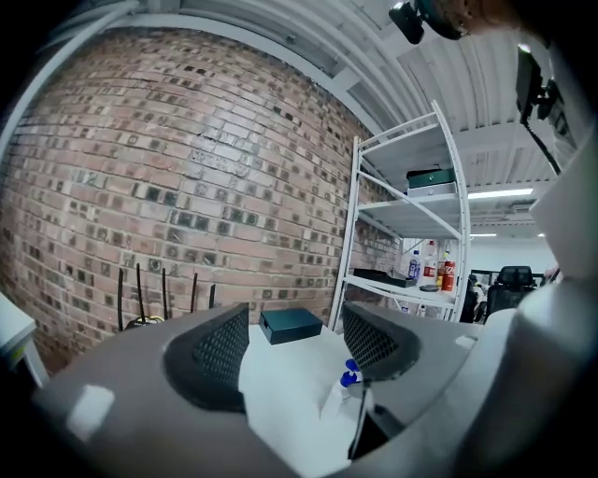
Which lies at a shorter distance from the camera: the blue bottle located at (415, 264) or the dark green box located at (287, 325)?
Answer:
the dark green box
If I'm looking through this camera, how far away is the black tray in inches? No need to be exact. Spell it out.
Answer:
twenty-two inches
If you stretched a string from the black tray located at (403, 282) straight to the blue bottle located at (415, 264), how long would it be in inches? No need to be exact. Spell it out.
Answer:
eleven inches
